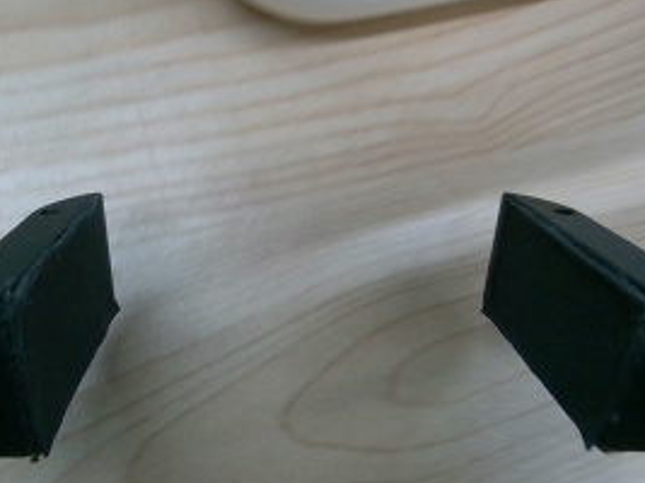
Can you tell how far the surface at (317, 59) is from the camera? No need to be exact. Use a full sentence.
Measured from the camera, the surface at (317, 59) is 140 mm away.
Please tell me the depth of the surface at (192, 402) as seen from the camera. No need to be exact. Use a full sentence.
The camera sees the surface at (192, 402) at a depth of 103 mm.
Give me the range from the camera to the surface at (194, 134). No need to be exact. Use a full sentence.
From where the picture was taken, the surface at (194, 134) is about 126 mm away.
